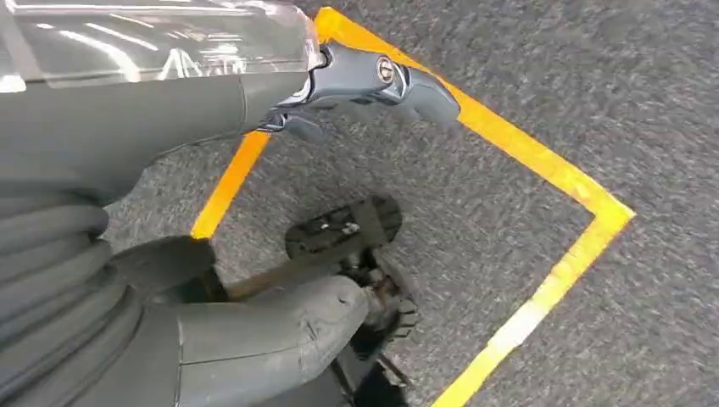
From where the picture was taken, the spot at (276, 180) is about 75.6 cm away.
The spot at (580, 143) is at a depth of 68.0 cm.
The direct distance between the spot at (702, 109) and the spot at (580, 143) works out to 21.6 cm.
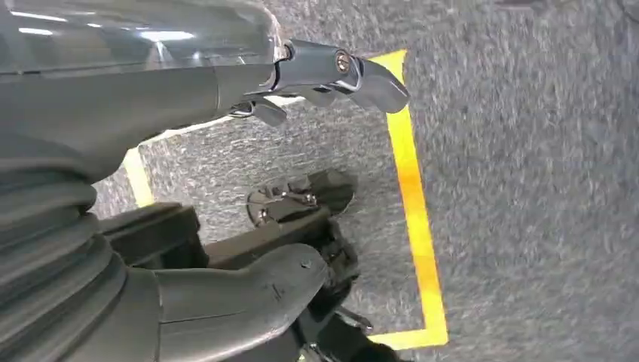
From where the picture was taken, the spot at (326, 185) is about 71.9 cm away.
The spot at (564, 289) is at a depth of 73.5 cm.
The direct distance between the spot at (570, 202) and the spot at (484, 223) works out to 18.9 cm.
